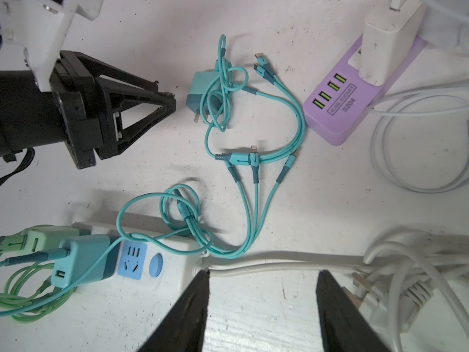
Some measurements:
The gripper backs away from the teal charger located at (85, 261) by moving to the right.
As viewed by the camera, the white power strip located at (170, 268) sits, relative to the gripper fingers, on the left.
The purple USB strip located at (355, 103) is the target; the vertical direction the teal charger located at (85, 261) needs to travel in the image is up.
